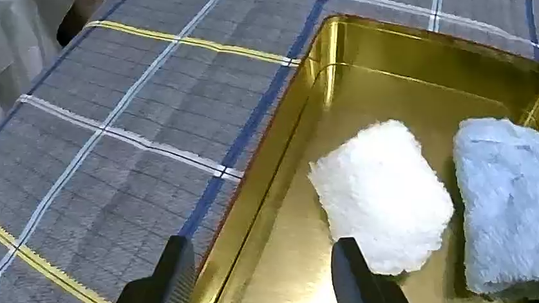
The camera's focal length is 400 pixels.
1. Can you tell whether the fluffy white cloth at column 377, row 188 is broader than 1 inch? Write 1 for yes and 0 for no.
1
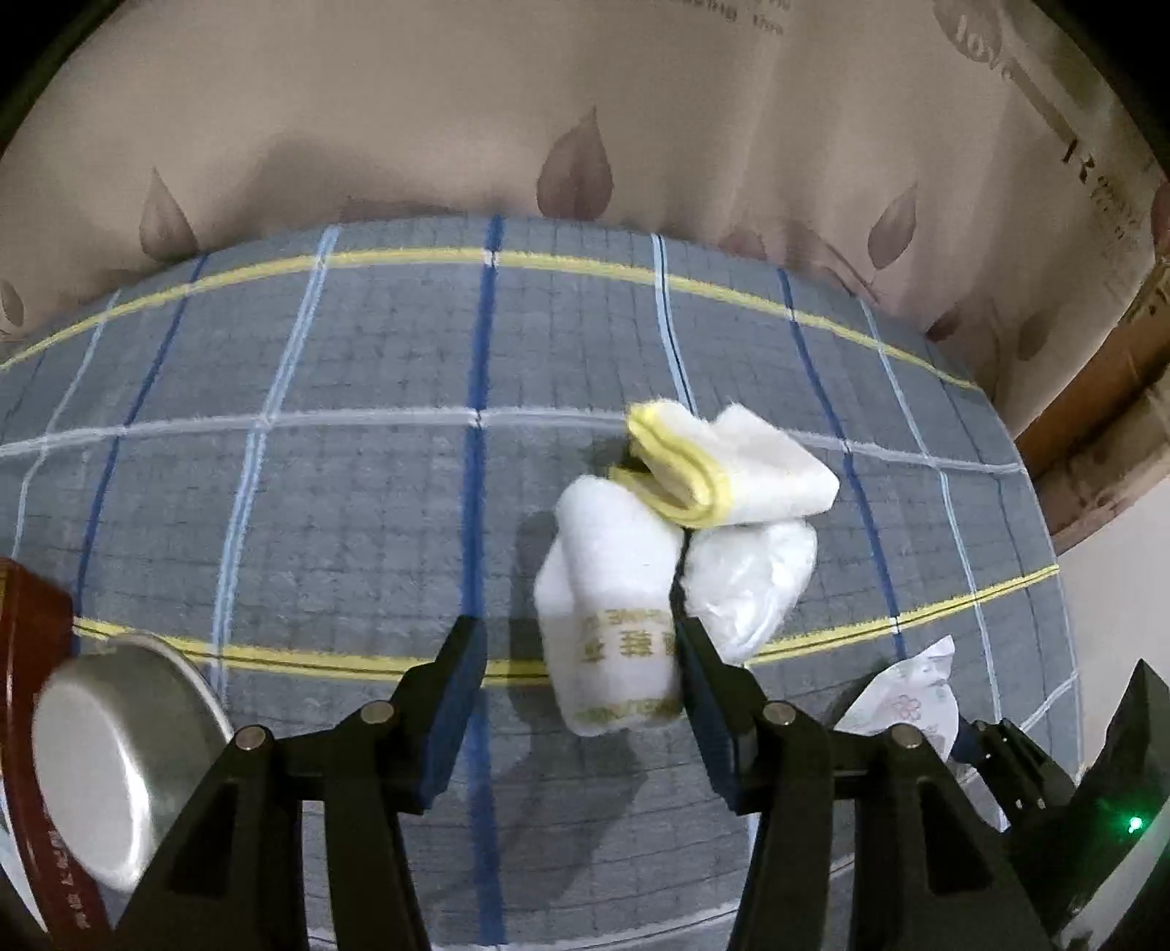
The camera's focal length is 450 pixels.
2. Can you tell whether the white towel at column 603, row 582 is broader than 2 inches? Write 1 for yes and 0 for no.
0
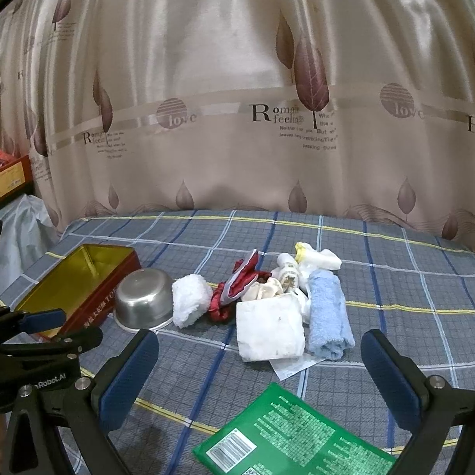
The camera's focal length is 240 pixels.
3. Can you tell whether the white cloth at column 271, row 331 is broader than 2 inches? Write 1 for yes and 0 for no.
1
